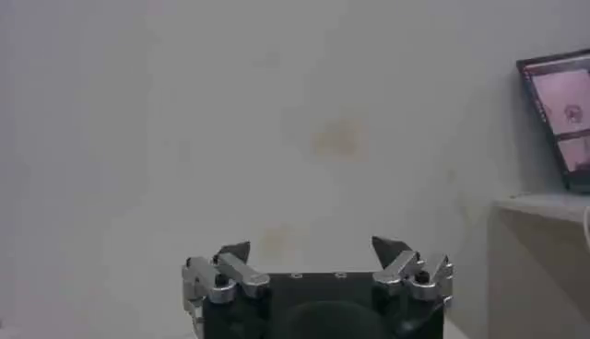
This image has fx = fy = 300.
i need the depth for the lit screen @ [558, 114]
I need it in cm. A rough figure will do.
Its depth is about 59 cm.
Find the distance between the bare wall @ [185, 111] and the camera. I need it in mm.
The bare wall @ [185, 111] sits about 559 mm away.
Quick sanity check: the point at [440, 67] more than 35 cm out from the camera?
yep
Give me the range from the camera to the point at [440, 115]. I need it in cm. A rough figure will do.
Roughly 62 cm.
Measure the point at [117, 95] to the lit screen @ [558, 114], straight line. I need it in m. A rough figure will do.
Looks like 0.84 m.
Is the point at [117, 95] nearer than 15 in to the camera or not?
nope
